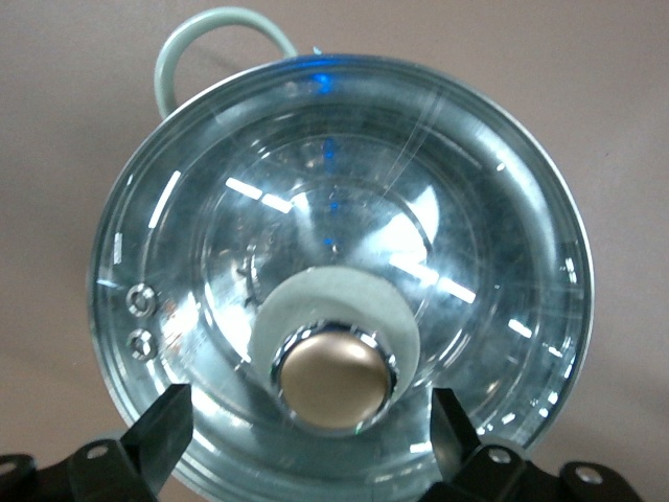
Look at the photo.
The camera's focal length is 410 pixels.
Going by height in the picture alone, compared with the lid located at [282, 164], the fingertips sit lower.
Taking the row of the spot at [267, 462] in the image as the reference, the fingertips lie above it.
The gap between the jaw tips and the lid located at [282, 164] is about 126mm.
